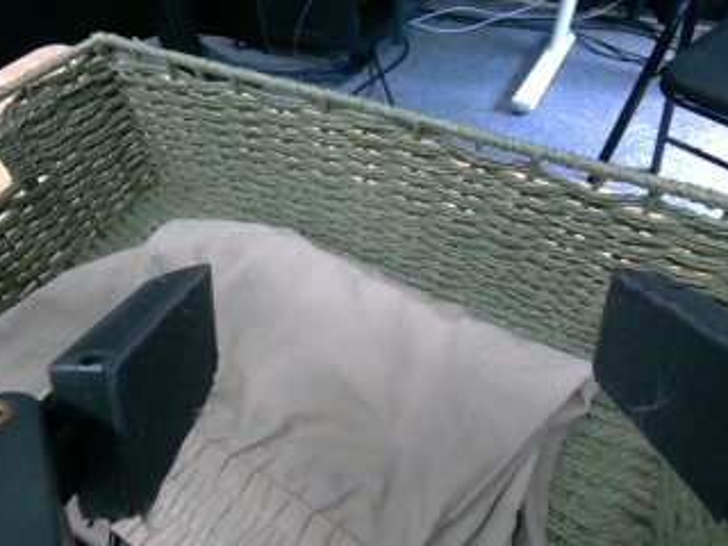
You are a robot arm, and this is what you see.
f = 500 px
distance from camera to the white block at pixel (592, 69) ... Not found
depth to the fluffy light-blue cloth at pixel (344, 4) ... Not found
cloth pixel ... (331, 376)
